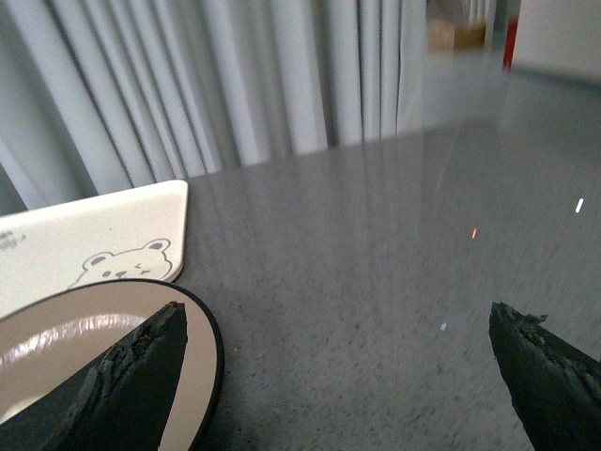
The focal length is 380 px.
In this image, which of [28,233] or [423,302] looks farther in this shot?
[28,233]

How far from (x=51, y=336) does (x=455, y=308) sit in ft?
1.138

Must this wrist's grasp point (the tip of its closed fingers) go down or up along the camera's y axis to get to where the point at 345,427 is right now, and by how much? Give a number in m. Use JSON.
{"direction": "down", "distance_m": 0.111}

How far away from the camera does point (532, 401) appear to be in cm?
8.3

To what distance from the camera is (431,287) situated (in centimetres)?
37.7

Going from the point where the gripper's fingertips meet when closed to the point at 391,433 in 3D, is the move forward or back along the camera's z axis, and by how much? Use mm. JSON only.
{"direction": "forward", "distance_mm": 145}

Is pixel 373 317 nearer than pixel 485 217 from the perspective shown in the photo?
Yes

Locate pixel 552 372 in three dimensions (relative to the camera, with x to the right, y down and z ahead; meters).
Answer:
(0.052, 0.029, 0.077)

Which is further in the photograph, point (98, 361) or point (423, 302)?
point (423, 302)

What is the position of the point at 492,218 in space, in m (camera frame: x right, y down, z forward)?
(0.245, -0.015, 0.475)

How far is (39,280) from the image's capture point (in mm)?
419

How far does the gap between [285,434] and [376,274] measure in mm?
200

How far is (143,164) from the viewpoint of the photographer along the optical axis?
0.616 meters

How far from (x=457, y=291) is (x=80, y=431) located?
0.362m

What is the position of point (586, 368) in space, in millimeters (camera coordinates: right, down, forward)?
(56, 27, 72)

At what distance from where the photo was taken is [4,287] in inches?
16.07

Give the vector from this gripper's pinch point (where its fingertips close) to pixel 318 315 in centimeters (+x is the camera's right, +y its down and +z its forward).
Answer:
(0.9, 5.8, 25.2)

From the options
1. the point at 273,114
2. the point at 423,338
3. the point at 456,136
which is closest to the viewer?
the point at 423,338

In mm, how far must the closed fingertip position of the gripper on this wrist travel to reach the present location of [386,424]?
193

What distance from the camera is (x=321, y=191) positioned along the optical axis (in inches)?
25.10

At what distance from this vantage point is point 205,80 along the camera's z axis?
571 millimetres

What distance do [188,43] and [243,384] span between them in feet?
1.567

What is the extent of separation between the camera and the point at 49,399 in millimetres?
66

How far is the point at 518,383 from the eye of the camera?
8.7 cm

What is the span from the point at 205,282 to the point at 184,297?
102 mm

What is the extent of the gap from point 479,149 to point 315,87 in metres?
0.338

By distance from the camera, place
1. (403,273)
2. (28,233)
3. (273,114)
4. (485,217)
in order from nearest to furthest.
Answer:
(403,273) < (485,217) < (28,233) < (273,114)
